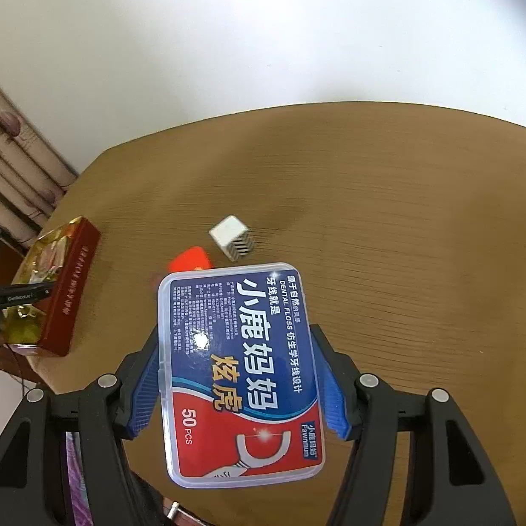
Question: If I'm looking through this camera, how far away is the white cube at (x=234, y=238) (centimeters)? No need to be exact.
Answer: 25 cm

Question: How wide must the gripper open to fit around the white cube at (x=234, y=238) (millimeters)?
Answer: 32 mm

